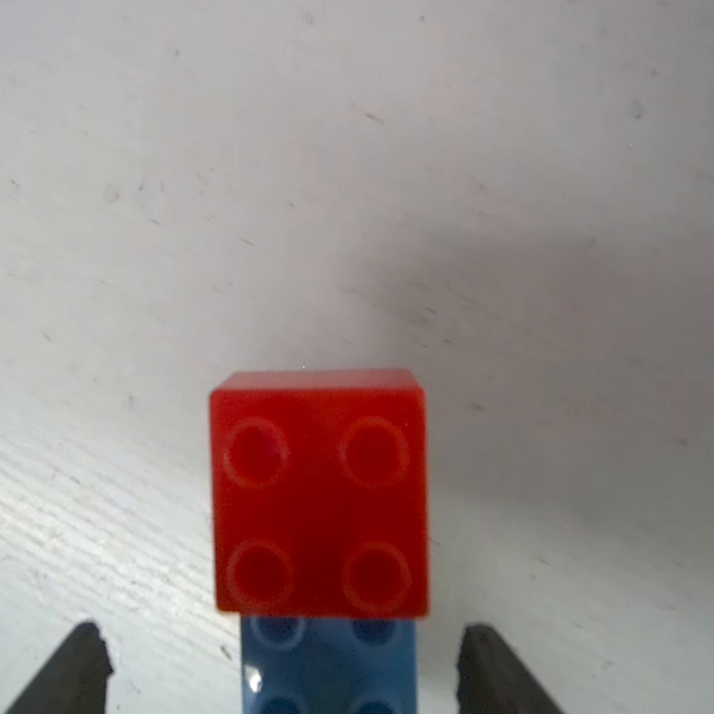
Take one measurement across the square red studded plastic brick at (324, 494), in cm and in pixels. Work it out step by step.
Actual size ~ 3.0 cm
Endpoints: (213, 497), (426, 493)
Apparent size = sqrt((426 - 213)**2 + (497 - 493)**2) = 213 px
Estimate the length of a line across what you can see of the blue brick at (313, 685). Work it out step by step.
Actual size ~ 3.0 cm
Endpoints: (243, 685), (416, 685)
Apparent size = 416 - 243 = 173 px
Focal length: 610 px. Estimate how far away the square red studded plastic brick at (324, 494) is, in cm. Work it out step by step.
Depth = focal length * actual size / apparent size = 610 * 3.0 / 213 = 8.6 cm
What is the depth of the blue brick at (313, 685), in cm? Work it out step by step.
Depth = focal length * actual size / apparent size = 610 * 3.0 / 173 = 10.6 cm
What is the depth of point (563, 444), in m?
0.14
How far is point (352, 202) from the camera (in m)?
0.14
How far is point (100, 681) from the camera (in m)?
0.09
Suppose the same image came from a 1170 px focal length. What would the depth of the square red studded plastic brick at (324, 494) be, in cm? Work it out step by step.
Depth = focal length * actual size / apparent size = 1170 * 3.0 / 213 = 16.5 cm
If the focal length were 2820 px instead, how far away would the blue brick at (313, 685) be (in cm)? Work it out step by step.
Depth = focal length * actual size / apparent size = 2820 * 3.0 / 173 = 48.9 cm
